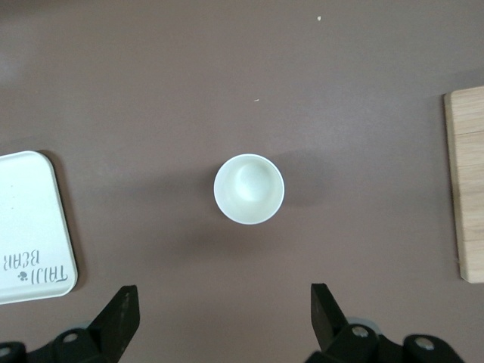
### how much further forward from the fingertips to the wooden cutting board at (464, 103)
about 19.3 centimetres

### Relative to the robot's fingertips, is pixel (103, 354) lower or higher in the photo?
lower

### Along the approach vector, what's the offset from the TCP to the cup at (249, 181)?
about 23.6 centimetres

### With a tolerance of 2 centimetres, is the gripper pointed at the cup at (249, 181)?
no

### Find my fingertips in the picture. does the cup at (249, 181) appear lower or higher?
higher

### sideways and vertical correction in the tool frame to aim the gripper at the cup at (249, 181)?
2.1 centimetres right / 3.4 centimetres up

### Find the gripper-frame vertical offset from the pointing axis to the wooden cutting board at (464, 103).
13.1 centimetres up

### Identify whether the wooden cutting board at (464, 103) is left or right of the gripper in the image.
right

